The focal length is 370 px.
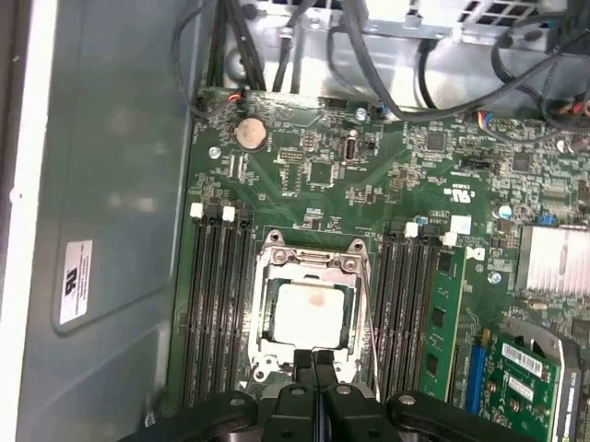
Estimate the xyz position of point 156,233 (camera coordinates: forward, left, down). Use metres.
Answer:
(0.211, 0.079, 0.005)

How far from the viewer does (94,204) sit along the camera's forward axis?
0.144m

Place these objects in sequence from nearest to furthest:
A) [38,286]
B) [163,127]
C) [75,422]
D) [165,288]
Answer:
[38,286] < [75,422] < [163,127] < [165,288]

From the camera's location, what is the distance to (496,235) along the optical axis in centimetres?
24.2

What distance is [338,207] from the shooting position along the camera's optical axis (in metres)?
0.244

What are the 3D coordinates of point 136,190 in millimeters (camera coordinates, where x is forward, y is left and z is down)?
(181, 77, -17)

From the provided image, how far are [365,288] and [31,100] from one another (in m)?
0.199

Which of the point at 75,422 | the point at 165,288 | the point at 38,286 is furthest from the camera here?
the point at 165,288

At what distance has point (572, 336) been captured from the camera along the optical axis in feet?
0.791

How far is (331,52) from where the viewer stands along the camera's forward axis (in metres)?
0.257

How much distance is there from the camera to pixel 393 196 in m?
0.242

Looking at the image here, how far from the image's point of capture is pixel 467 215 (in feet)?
0.795

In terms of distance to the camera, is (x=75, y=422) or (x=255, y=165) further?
(x=255, y=165)

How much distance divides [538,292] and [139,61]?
0.890ft

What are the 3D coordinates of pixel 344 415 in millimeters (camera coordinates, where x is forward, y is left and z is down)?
(95, -13, 50)

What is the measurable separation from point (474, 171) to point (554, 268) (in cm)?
7.9

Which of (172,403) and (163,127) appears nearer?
(163,127)

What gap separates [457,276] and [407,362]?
0.232 feet

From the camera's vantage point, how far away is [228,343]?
0.245m

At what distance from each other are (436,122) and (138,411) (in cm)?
26.2

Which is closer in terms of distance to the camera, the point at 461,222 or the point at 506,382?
the point at 506,382

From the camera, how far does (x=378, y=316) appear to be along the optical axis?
0.793 ft

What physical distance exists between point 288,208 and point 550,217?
170 mm
